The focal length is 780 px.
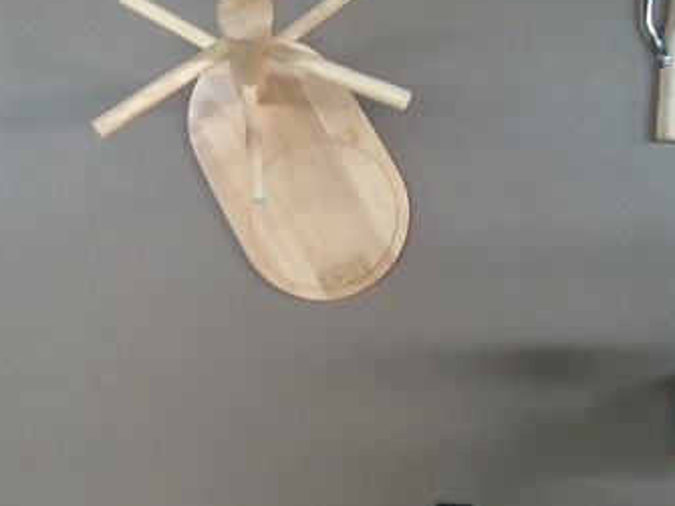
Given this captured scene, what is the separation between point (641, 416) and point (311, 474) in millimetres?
283

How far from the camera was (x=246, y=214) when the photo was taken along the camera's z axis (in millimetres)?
624

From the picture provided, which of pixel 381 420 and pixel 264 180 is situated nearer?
pixel 264 180

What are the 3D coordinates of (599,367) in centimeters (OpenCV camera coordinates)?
(21.6, 9.6, 67.8)

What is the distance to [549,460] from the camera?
68.1 centimetres

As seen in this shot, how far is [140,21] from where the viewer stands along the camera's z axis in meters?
0.610

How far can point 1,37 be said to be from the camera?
0.599 meters

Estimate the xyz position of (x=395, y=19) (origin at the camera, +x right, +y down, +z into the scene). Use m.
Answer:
(0.045, -0.187, 0.633)

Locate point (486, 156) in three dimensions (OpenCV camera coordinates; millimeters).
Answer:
(119, -79, 651)

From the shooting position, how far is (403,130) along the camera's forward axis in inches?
25.27

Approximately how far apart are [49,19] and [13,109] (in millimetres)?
78

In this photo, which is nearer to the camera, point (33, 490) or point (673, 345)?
point (33, 490)

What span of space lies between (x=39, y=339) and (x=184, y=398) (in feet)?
0.425

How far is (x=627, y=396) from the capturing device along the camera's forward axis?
68.3 centimetres

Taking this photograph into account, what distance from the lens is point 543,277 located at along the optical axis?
666 millimetres

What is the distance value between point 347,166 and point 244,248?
10.6 centimetres

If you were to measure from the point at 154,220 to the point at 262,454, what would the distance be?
0.708 feet

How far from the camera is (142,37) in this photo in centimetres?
61.2

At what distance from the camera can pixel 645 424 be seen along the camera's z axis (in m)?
0.688

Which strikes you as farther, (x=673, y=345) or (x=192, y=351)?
(x=673, y=345)

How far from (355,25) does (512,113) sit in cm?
14.6
